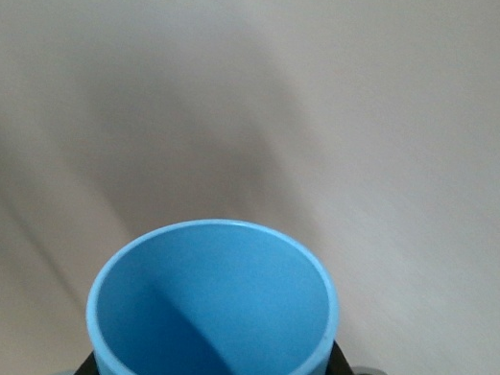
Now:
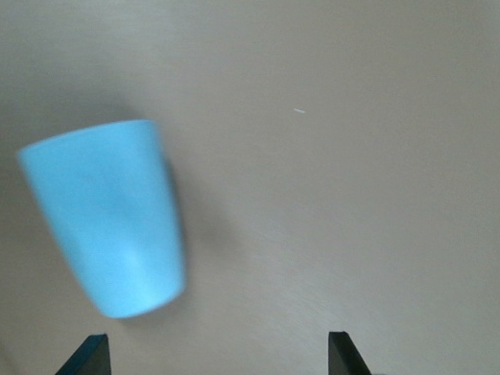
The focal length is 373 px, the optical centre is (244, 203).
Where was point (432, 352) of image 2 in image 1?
[386, 179]
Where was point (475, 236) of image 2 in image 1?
[449, 20]
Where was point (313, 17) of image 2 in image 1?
out of view
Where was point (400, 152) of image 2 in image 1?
out of view
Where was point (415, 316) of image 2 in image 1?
[360, 133]
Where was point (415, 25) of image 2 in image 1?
out of view
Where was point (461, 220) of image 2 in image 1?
out of view
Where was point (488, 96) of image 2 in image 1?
out of view
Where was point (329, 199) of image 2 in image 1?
out of view
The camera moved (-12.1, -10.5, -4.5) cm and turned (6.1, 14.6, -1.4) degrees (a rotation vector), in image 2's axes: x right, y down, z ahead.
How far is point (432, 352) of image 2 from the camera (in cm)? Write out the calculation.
Same point in image 1: (386, 179)
Lens distortion: small
With the camera's turn undone = (386, 179) rotated by (-6.1, -14.6, 1.4) degrees = (285, 221)
Parallax in x = 285 - 432 = -147 px
Pixels from centre = 285 - 244 = 41 px
Depth = (focal length × move right - pixels from centre × move ahead) / parallax = (373 × (-12.1) - 41 × (-4.5)) / (-147) = (-4513.3 - (-184.5)) / (-147) = -4328.8 / (-147) = 29.4 cm
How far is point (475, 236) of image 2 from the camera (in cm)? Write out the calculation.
Same point in image 1: (449, 20)
Lens distortion: small
With the camera's turn undone = (449, 20) rotated by (-6.1, -14.6, 1.4) degrees = (336, 85)
Parallax in y = 85 - 236 = -151 px
Pixels from centre = 85 - 203 = -118 px
Depth = (focal length × move down - pixels from centre × move ahead) / parallax = (373 × (-10.5) - (-118) × (-4.5)) / (-151) = (-3916.5 - 531) / (-151) = -4447.5 / (-151) = 29.5 cm
